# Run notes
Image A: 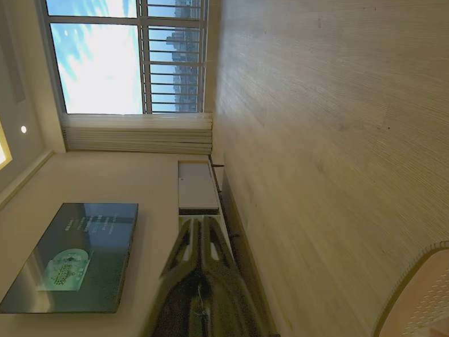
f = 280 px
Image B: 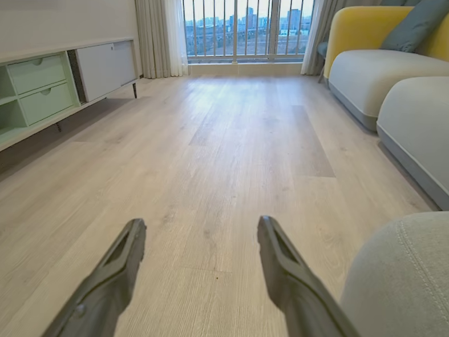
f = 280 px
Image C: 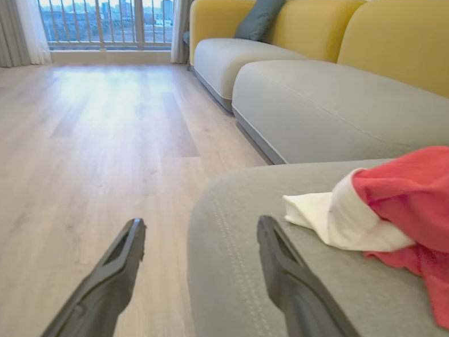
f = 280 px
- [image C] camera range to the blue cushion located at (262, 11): 2.47 metres
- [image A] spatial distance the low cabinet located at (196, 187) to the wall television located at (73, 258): 1.11 metres
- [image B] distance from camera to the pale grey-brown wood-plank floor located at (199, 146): 1.62 metres
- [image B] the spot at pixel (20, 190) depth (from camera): 1.17 metres
